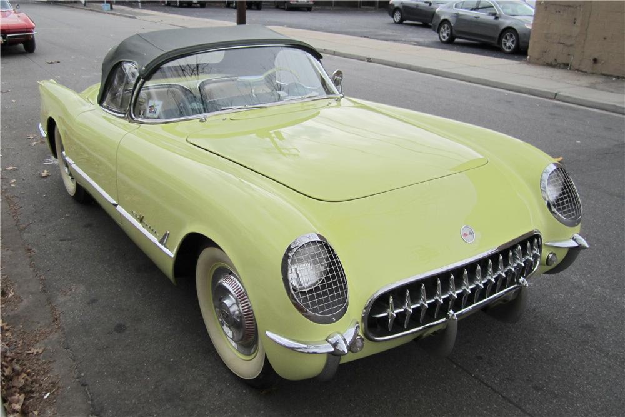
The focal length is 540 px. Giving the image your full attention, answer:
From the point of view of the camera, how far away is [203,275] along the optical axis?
2684 millimetres

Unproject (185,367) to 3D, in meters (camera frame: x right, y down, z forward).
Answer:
(-0.64, 0.80, 2.71)

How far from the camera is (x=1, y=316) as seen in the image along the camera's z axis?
10.2 feet

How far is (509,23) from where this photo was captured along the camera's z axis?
1454 centimetres

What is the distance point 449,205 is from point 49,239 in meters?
3.05

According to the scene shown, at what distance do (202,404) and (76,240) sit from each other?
2.14 metres

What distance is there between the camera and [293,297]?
2.04 metres

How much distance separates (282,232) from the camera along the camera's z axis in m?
2.15

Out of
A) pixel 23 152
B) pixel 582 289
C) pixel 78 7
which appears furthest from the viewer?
pixel 78 7

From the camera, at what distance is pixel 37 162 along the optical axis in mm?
5730

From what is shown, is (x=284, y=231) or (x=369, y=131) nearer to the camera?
(x=284, y=231)

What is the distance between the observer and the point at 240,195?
2391 millimetres

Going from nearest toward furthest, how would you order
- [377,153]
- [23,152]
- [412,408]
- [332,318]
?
[332,318] < [412,408] < [377,153] < [23,152]

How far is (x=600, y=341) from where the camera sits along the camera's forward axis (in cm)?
291

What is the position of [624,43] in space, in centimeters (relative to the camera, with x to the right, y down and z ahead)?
(640, -338, 1107)

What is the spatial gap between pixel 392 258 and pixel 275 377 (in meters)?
0.78

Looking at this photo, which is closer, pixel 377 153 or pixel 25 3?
pixel 377 153

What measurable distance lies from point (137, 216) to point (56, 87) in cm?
236

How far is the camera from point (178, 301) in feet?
10.8

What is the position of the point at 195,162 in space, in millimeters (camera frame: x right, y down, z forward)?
(-600, -233, 2762)

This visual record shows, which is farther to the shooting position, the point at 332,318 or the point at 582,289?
the point at 582,289

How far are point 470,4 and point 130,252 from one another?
569 inches

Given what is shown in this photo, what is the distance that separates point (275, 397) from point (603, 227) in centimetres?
320
